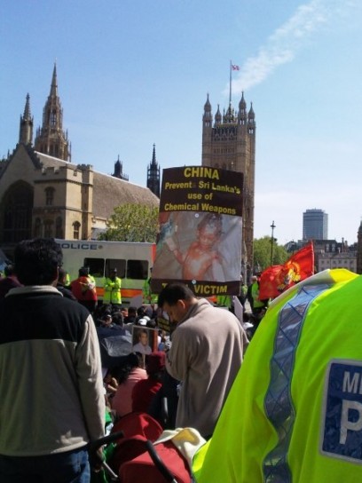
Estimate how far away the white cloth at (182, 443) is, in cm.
255.1
